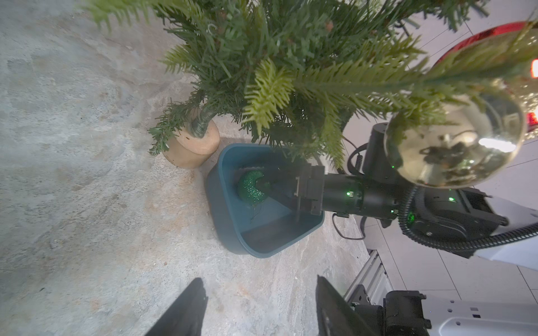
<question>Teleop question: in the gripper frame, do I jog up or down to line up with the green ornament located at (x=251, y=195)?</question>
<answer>Down.</answer>
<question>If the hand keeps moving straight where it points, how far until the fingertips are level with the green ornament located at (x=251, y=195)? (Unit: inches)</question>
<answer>Approximately 8.1 in.</answer>
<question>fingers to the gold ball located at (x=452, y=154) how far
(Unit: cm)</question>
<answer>Approximately 11.2 cm.</answer>
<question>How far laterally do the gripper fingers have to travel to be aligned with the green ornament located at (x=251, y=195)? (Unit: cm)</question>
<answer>Left: 2.0 cm.</answer>
